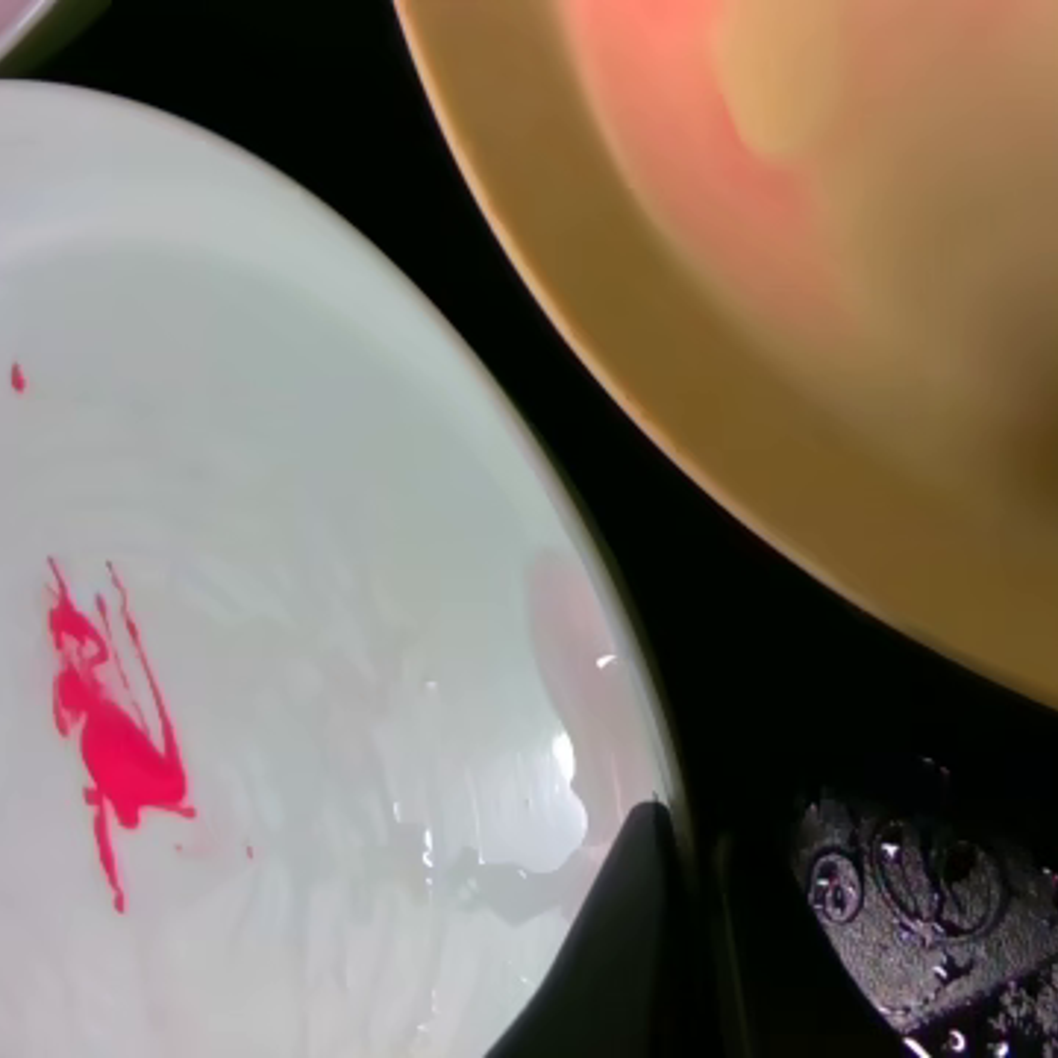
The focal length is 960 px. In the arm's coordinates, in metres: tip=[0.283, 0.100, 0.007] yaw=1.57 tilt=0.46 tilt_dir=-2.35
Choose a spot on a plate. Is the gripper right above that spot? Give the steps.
Plate: at (201, 765)
Going straight down, the gripper lands at: (699, 830)
Gap right in the image ≈ -0.069 m
Gap up in the image ≈ -0.001 m
Image right, in the arm's axes = (cos(yaw), sin(yaw)) = (cos(1.57), sin(1.57)) = (0.001, 1.000)
Image up, in the arm's axes = (-sin(yaw), cos(yaw)) = (-1.000, 0.001)
Move = gap right · image right + gap up · image up = -0.069 · (0.001, 1.000) + (-0.001) · (-1.000, 0.001) = (0.001, -0.069) m
New position = tip + move = (0.283, 0.100) + (0.001, -0.069) = (0.284, 0.031) m
Length of the move = √(0.001² + (-0.069)²) = 0.069 m
Lined up (within 0.02 m)? 0.069 ≥ 0.02, so no
